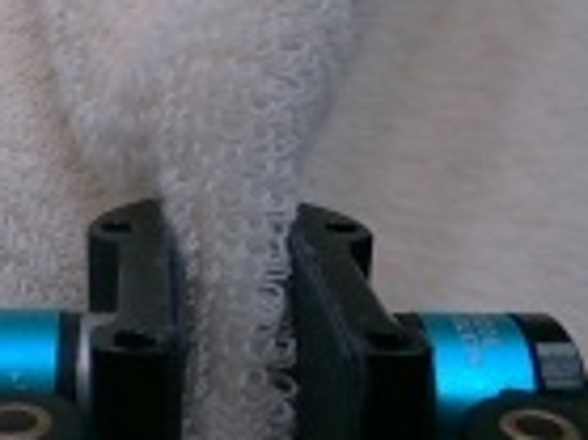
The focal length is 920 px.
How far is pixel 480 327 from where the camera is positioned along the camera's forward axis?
0.295 ft

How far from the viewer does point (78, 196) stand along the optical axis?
13.8 cm

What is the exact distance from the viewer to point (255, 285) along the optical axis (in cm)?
10.1

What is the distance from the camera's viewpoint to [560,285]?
0.15 metres

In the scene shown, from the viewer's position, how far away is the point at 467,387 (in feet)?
0.28

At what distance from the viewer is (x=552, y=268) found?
0.491 feet

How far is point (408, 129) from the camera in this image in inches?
6.40

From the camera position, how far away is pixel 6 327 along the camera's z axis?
82mm
